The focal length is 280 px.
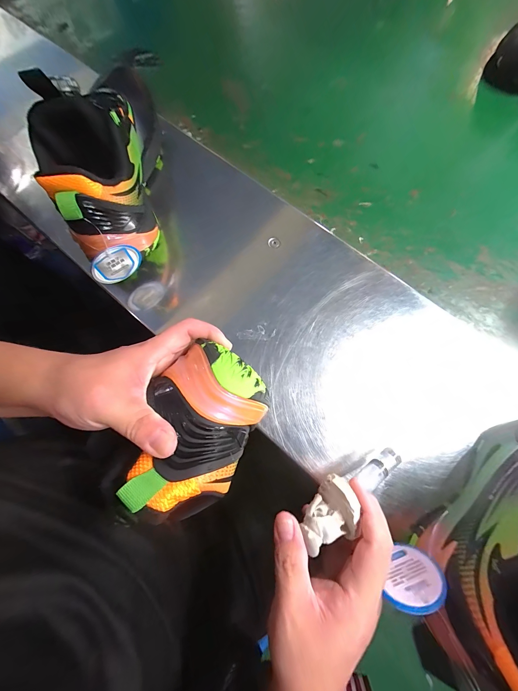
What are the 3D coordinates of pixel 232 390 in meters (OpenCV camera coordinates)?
(-0.019, 0.031, 0.193)

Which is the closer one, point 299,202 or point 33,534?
point 33,534

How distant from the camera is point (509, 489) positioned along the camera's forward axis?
0.714 feet

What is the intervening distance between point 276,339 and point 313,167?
0.950 ft

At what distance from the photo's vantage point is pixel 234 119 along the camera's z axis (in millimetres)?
462

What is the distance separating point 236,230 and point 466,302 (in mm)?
318

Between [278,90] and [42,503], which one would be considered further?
[278,90]

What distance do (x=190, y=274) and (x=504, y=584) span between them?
0.452 metres

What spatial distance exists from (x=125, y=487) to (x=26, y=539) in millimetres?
127

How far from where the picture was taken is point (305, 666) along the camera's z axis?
0.553 feet

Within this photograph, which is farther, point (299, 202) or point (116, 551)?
point (299, 202)

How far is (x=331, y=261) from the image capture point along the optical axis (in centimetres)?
33.6

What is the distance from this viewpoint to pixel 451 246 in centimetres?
37.1

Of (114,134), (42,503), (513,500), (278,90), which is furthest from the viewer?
(278,90)

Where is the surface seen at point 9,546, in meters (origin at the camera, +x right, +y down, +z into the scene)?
(-0.181, 0.146, 0.201)

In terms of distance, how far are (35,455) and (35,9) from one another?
96.3 cm

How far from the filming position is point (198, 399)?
0.636ft

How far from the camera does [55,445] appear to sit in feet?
0.964

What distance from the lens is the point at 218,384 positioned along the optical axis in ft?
0.633

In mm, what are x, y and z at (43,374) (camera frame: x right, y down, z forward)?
(-146, 20, 188)

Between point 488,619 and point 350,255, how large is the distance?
0.325 metres

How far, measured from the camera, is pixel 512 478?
0.733ft

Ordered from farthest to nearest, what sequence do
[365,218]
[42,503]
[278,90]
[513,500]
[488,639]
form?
[278,90]
[365,218]
[42,503]
[513,500]
[488,639]
